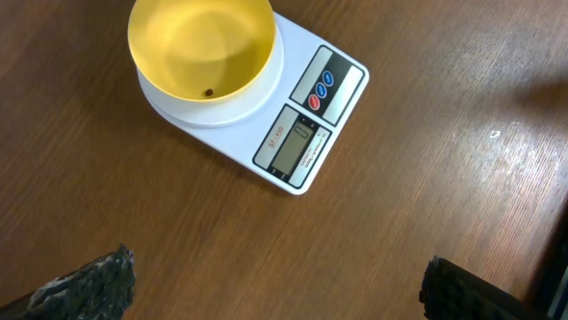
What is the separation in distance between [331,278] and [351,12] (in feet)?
0.95

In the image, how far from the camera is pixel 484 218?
32.8 cm

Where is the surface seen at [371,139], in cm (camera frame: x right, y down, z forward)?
(9.3, -2.2, 33.4)

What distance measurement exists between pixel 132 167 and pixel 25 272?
144 mm

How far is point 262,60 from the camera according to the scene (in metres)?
0.28

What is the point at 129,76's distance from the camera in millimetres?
334

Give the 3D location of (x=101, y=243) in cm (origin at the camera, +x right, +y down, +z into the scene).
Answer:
(-18.3, 8.4, 31.1)

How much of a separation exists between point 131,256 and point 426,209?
306 mm

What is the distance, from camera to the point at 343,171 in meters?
0.33

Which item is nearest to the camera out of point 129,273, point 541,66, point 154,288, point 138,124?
point 129,273

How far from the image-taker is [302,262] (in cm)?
31.5

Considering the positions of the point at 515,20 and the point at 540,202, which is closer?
the point at 540,202

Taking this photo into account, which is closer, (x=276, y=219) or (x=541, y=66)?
(x=276, y=219)

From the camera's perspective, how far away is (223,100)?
26.5 cm

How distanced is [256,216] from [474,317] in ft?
0.84

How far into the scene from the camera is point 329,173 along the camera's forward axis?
1.076 ft

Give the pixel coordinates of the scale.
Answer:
(306,132)

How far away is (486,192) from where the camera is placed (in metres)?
0.33
